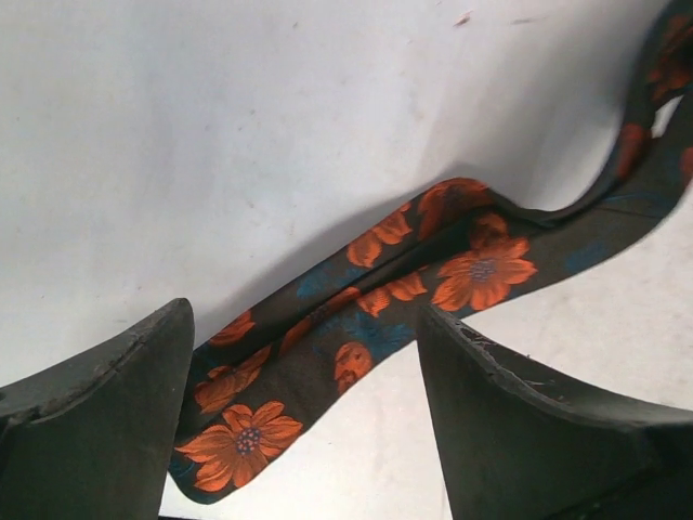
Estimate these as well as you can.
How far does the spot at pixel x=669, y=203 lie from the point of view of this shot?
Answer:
196mm.
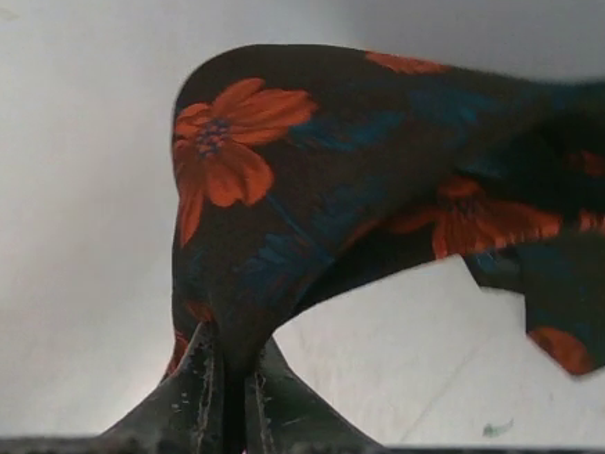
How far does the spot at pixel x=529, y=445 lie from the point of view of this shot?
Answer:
251mm.
